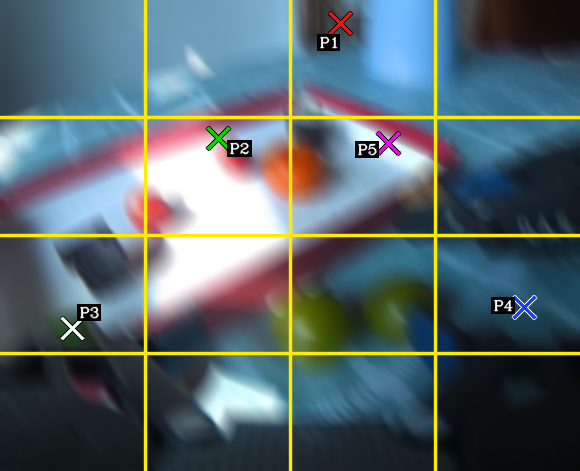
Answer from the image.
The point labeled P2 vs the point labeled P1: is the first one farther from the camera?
no
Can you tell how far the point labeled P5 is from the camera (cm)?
32.4 cm
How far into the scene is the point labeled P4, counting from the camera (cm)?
18.1 cm
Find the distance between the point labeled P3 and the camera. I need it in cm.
15.2 cm
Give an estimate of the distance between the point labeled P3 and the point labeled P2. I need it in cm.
23.5 cm
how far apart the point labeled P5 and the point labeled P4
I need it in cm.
18.9 cm
